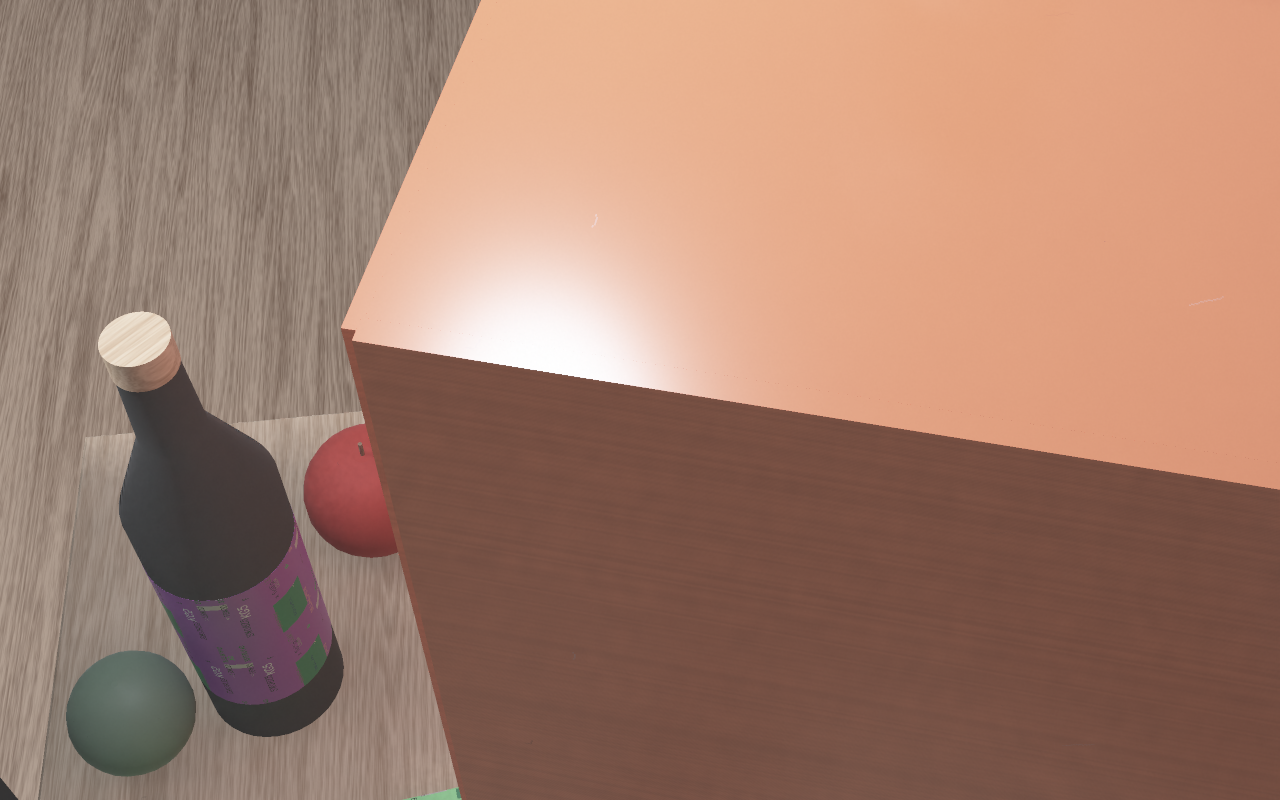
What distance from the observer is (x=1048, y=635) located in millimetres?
349

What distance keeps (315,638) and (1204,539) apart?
60.0cm

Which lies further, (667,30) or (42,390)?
(42,390)

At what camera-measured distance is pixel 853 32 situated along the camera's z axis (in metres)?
0.374

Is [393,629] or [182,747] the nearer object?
[182,747]

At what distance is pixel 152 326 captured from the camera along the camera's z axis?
65.4cm

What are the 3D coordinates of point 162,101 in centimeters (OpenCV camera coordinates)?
(-73.4, -45.9, 239.6)

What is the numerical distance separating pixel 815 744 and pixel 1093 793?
0.238ft

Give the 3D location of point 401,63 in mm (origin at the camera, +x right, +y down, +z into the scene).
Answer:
(-374, -527, 2442)

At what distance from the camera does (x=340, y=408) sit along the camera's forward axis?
203.1 centimetres

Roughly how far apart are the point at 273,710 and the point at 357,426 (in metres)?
0.172

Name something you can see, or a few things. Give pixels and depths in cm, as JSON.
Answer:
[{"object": "bottle", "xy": [219, 543], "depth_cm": 71.8}]

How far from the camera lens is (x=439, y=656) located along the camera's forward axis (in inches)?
16.65

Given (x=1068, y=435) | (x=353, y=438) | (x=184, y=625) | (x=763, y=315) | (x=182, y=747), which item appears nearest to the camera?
(x=1068, y=435)

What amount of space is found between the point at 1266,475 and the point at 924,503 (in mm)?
65

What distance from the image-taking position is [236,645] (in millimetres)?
783

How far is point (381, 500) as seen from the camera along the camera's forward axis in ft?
2.902

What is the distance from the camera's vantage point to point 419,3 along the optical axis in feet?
8.304
